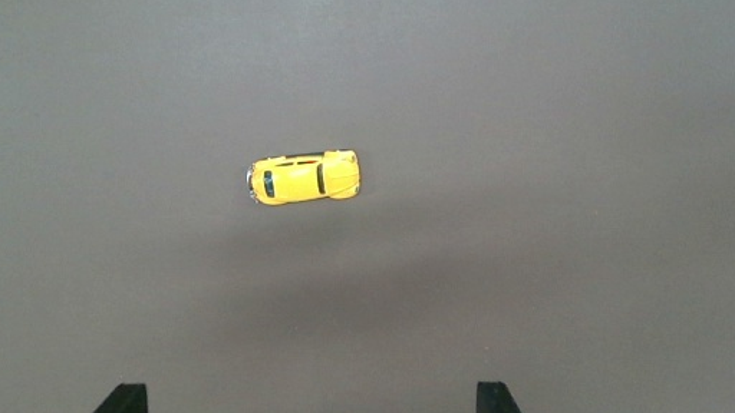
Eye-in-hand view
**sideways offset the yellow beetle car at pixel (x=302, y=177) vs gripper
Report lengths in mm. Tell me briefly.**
Maybe 35 millimetres to the left.

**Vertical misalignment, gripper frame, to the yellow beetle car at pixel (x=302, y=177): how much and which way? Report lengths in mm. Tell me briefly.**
Estimate: 34 millimetres up.

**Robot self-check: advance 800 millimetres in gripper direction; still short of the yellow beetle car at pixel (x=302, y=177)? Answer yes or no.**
No.

